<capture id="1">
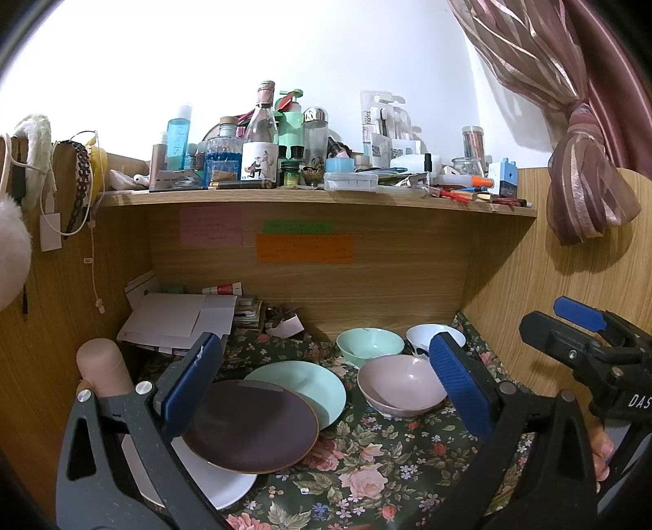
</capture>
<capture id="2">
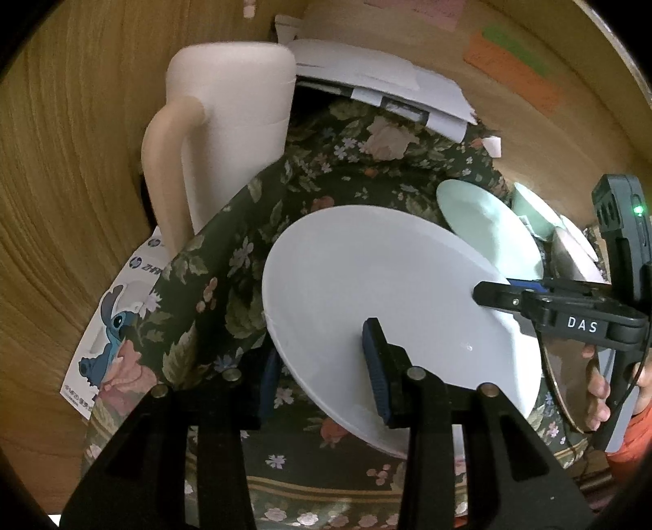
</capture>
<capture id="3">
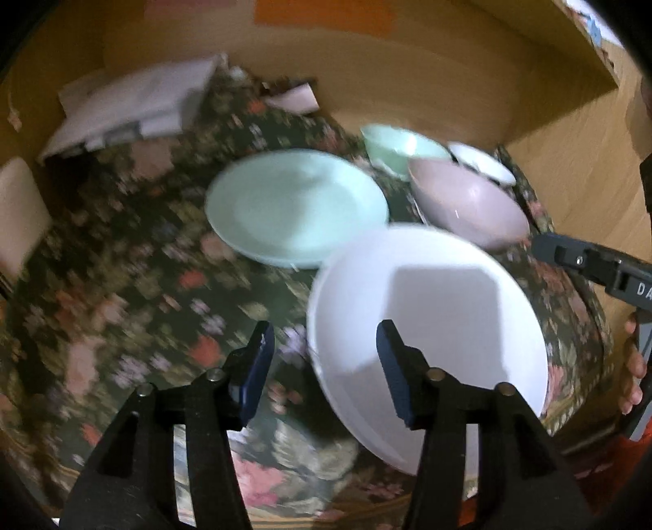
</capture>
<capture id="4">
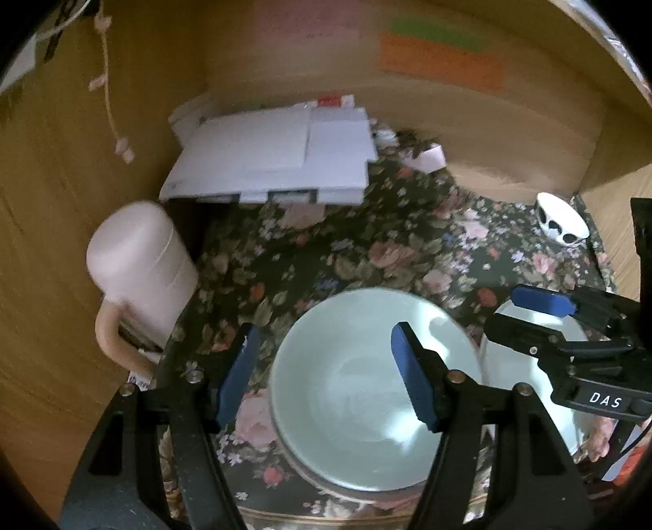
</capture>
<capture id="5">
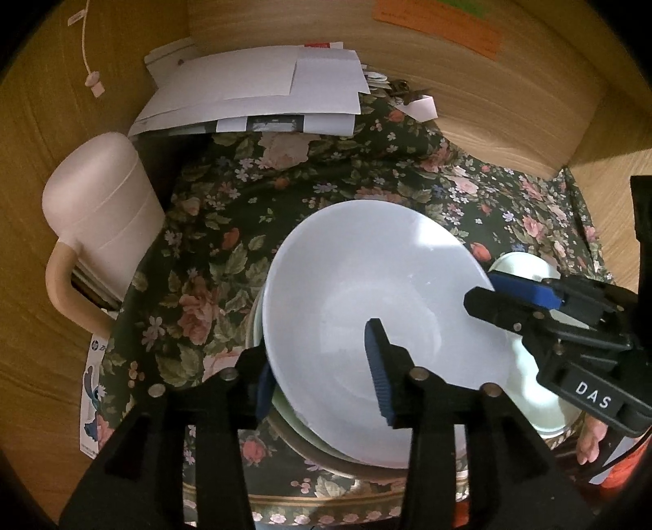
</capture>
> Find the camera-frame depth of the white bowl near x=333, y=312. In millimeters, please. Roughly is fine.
Approx. 143 millimeters
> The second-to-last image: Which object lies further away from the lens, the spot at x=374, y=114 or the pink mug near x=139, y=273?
The spot at x=374, y=114
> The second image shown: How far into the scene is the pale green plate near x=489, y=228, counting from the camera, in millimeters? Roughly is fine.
Approx. 281 millimeters
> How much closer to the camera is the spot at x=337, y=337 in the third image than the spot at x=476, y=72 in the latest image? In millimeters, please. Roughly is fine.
114 millimeters
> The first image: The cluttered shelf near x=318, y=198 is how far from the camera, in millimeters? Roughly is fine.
Approx. 292 millimeters
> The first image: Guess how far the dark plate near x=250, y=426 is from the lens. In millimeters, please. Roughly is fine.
Approx. 298 millimeters
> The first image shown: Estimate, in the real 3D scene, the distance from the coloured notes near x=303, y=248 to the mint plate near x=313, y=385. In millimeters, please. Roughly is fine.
Approx. 277 millimeters
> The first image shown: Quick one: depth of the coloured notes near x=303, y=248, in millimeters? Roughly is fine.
Approx. 525 millimeters
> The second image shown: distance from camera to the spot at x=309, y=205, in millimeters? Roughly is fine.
Approx. 228 millimeters
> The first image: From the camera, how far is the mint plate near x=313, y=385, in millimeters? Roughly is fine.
Approx. 419 millimeters
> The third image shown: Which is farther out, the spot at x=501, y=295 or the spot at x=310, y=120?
The spot at x=310, y=120
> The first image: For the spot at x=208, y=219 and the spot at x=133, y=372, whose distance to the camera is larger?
The spot at x=208, y=219
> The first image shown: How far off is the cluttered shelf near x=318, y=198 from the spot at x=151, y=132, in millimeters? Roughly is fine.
Approx. 478 millimeters
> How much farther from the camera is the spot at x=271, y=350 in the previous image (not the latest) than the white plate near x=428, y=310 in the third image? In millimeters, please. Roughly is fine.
35 millimeters
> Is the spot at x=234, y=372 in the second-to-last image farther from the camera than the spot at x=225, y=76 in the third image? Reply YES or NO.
NO
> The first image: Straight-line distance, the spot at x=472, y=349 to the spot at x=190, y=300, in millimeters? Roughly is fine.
Approx. 626 millimeters
